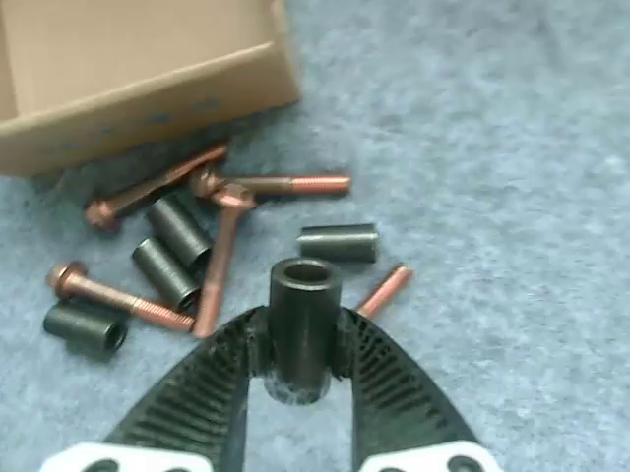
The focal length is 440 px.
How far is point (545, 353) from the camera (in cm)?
19.2
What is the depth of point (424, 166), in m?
0.203
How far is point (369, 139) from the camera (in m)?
0.207
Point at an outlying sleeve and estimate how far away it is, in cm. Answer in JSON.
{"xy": [338, 242], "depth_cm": 19.7}
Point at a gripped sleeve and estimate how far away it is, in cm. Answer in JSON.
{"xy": [305, 294], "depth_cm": 10.6}
